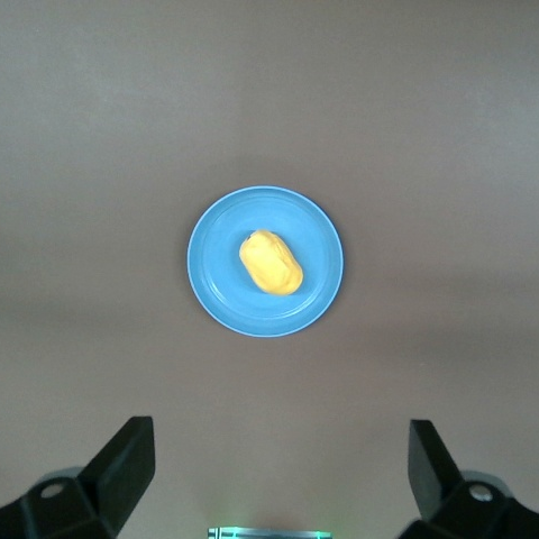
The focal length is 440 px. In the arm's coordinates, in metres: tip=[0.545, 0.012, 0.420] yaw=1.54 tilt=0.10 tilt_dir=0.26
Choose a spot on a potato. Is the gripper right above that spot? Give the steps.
Potato: at (271, 262)
Spot straight below the gripper: (293, 250)
Offset right in the image ≈ -0.027 m
Offset up in the image ≈ -0.007 m
Image right, in the arm's axes = (cos(yaw), sin(yaw)) = (cos(1.54), sin(1.54)) = (0.031, 1.000)
Image up, in the arm's axes = (-sin(yaw), cos(yaw)) = (-1.000, 0.031)
Move = offset right × image right + offset up × image up = -0.027 × (0.031, 1.000) + (-0.007) × (-1.000, 0.031) = (0.006, -0.027) m
Target = tip + move = (0.545, 0.012) + (0.006, -0.027) = (0.551, -0.015) m
Length of the move = √(0.006² + (-0.027)²) = 0.028 m
Lined up (within 0.02 m)? 0.028 ≥ 0.02, so no
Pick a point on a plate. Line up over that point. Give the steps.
Plate: at (208, 282)
Spot straight below the gripper: (293, 250)
Offset right in the image ≈ -0.113 m
Offset up in the image ≈ -0.040 m
Image right, in the arm's axes = (cos(yaw), sin(yaw)) = (cos(1.54), sin(1.54)) = (0.031, 1.000)
Image up, in the arm's axes = (-sin(yaw), cos(yaw)) = (-1.000, 0.031)
Move = offset right × image right + offset up × image up = -0.113 × (0.031, 1.000) + (-0.040) × (-1.000, 0.031) = (0.036, -0.114) m
Target = tip + move = (0.545, 0.012) + (0.036, -0.114) = (0.581, -0.102) m
Length of the move = √(0.036² + (-0.114)²) = 0.120 m
Lined up to begin with (within 0.02 m)? 0.120 ≥ 0.02, so no
